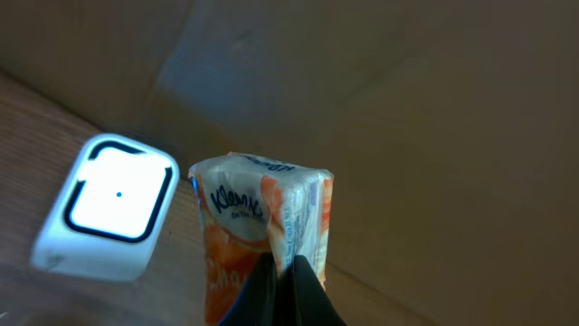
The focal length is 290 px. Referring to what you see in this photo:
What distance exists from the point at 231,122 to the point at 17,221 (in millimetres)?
209

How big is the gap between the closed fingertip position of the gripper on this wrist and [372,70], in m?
0.171

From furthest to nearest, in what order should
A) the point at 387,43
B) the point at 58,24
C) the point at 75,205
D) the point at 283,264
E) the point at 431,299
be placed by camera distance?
the point at 431,299
the point at 58,24
the point at 75,205
the point at 387,43
the point at 283,264

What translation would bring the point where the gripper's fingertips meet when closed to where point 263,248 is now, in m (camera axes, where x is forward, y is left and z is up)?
(0.003, 0.008, 0.006)

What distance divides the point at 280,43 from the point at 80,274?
0.254 meters

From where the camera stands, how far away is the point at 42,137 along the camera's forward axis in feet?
0.973

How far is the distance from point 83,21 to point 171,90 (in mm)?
92

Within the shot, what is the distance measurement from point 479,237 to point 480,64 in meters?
0.209

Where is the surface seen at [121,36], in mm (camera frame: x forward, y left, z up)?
(262, 149, 112)

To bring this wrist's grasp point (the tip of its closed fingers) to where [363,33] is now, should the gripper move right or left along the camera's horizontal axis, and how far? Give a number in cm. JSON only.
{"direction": "right", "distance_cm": 5.2}

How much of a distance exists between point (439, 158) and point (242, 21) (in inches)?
7.84

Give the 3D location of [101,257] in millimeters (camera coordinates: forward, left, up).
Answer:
(239, 152, -79)

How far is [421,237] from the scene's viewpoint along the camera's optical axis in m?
0.347

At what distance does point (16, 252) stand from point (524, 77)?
16.36 inches

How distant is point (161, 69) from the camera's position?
27.5cm

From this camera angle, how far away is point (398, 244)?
0.368m

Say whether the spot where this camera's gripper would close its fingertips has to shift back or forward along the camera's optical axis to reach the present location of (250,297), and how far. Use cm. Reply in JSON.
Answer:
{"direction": "back", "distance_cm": 3.0}

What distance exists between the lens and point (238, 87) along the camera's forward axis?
0.870 ft

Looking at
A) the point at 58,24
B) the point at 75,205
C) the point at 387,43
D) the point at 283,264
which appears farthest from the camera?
the point at 58,24

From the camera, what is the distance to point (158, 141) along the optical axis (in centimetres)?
35.9

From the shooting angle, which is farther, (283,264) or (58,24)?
(58,24)

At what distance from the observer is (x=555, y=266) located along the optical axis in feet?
1.018

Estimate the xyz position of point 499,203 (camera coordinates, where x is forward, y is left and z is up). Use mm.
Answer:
(273, -200, -39)

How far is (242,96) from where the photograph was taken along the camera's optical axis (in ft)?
0.893

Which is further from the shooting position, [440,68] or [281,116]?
[281,116]

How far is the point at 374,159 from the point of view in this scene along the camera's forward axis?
0.924 feet
